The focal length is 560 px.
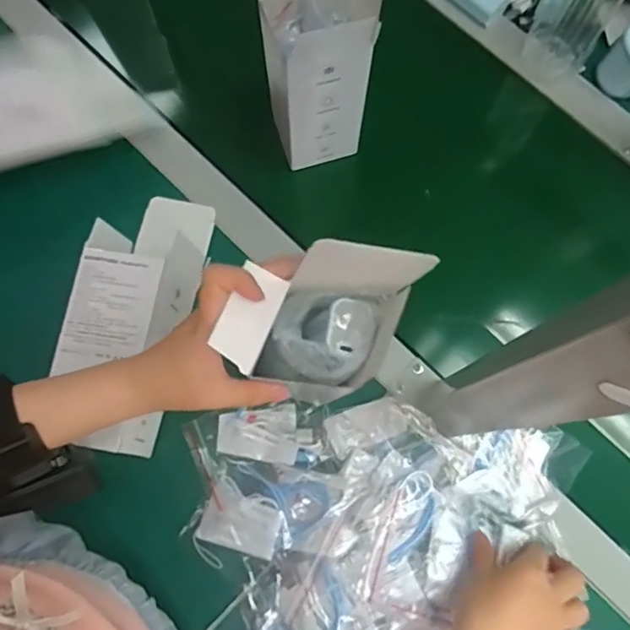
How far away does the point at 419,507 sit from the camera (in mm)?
470

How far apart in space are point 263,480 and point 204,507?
0.192ft

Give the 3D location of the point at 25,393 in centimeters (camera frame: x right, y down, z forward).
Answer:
(-18.5, 5.0, 36.0)

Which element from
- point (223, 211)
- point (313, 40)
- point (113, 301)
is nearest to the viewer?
point (313, 40)

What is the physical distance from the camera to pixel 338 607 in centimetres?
43.4

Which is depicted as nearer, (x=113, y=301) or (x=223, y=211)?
(x=113, y=301)

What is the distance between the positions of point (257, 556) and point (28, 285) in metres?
0.357

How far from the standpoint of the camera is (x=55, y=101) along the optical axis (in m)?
0.482

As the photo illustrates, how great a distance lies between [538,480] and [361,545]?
0.165 metres

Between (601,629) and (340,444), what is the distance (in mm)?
267

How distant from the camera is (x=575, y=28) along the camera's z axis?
566mm

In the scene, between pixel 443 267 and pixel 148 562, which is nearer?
pixel 148 562

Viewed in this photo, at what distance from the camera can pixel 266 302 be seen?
35.7 centimetres

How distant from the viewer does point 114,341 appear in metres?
0.461

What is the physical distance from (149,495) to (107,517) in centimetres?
3.7

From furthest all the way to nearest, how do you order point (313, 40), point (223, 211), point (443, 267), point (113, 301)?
point (443, 267) > point (223, 211) > point (113, 301) > point (313, 40)

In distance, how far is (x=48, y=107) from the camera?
0.483 m

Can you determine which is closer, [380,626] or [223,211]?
[380,626]

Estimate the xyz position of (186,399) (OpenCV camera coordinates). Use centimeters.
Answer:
(-8.2, 5.4, 35.8)

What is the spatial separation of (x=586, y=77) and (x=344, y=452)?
1.554 feet

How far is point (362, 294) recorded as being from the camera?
37.7cm

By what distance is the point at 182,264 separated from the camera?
50.3 cm

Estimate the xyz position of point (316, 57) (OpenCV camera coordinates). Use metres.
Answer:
(0.001, -0.194, 0.422)
